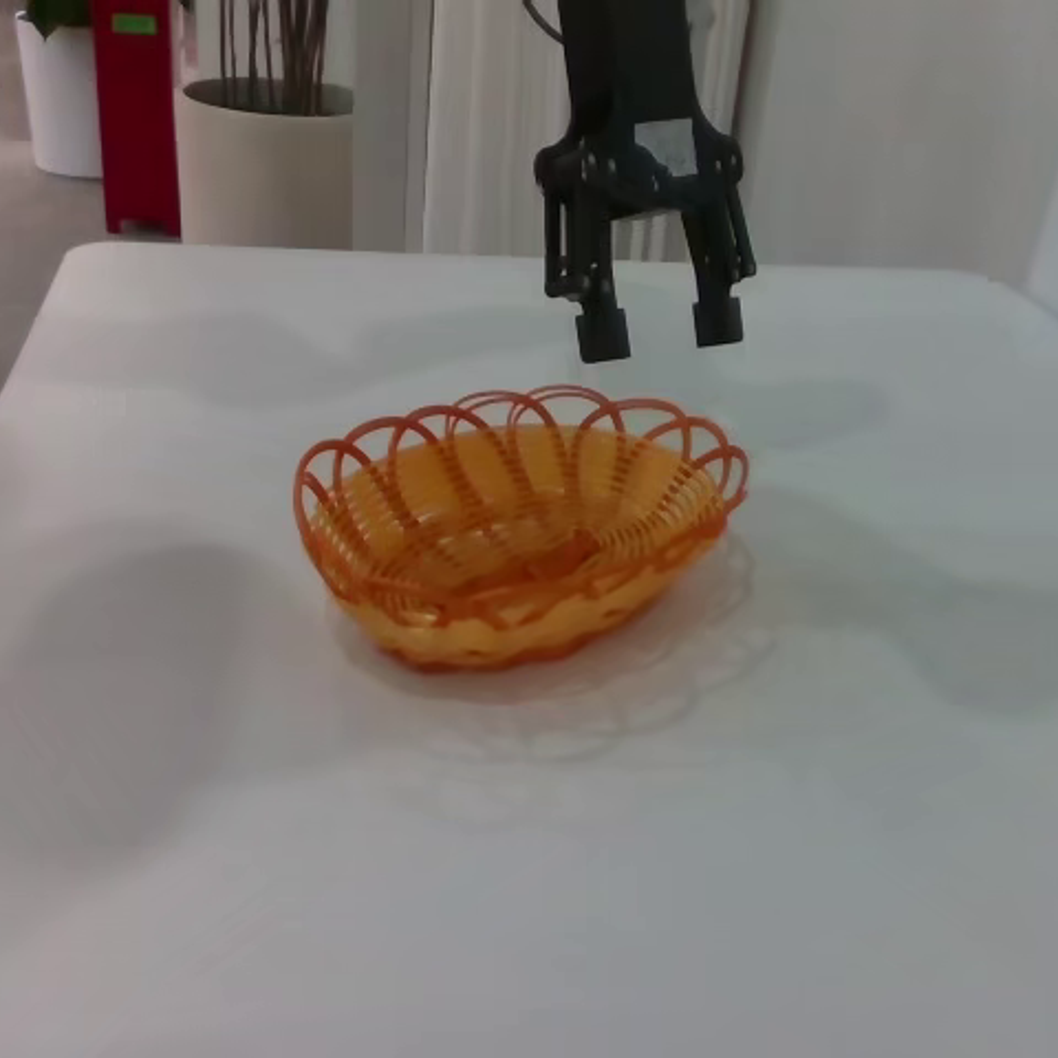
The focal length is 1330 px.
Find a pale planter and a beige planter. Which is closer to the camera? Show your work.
Pale planter: at (58, 67), depth ≈ 337.8 cm
Beige planter: at (263, 177), depth ≈ 248.9 cm
Compare the depths: 248.9 < 337.8
Closer to the camera: beige planter
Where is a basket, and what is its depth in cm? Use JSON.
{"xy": [503, 534], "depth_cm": 51.3}
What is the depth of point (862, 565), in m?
0.54
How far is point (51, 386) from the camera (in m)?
0.62
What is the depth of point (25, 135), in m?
4.07
